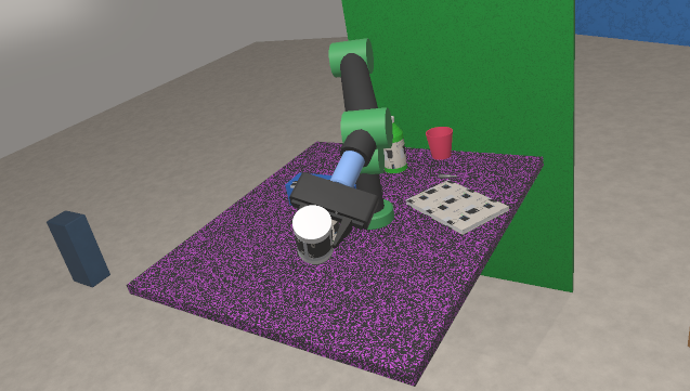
quick check: the book @ (457, 206) or the bottle @ (396, 153) closer to cam?
The book.
quick check: the point at (325, 220) or the cup @ (440, 142) closer to cam?
The point at (325, 220).
quick check: the point at (320, 164) or the point at (226, 259) closer to cam?
The point at (226, 259).
quick check: the point at (388, 157) or the point at (351, 62) closer to cam?
The point at (351, 62).
Please determine how far apart the bottle @ (396, 153) and the cup @ (440, 142) are.
0.4 feet.
